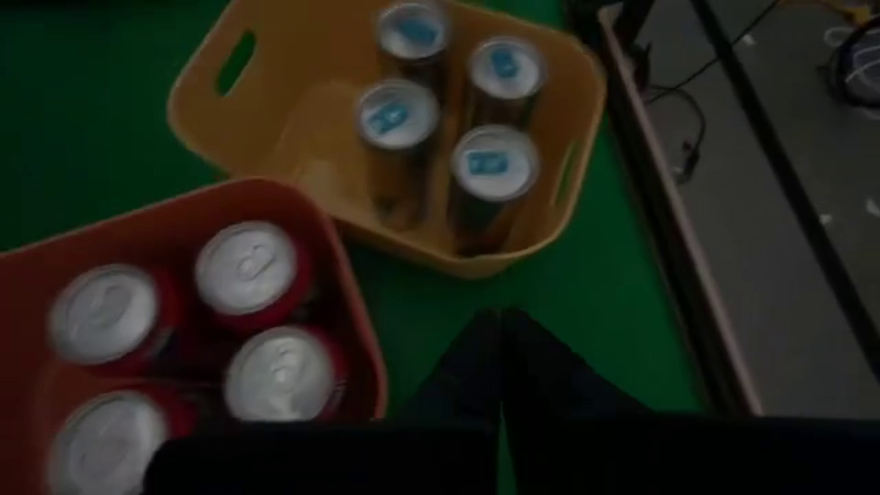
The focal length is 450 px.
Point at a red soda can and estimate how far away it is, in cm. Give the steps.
Pixel: (255, 279)
Opposite edges: (213, 237), (291, 315)
Size in the image = √((291 - 213)² + (315 - 237)²) = 110 px
Physical size ≈ 6.6 cm
Depth = focal length · physical size / size in the image = 450 · 6.6 / 110 = 27.0 cm
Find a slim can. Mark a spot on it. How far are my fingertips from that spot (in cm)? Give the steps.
Where the fingertips would meet: pixel (485, 326), depth ≈ 10.9 cm
Slim can: pixel (497, 167), depth ≈ 27.4 cm
Ahead = object depth - fingertip depth = 27.4 - 10.9 = 16.5 cm
Right of the fingertips ≈ 2.3 cm
Down from the fingertips ≈ -6.9 cm
Distance = √(ahead² + right² + down²) = √(16.5² + 2.3² + (-6.9)²) = 18.0 cm
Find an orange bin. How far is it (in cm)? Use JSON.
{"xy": [267, 124], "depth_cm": 40.4}
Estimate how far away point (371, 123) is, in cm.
30.1
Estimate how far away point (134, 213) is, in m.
0.269
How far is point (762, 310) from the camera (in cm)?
129.0
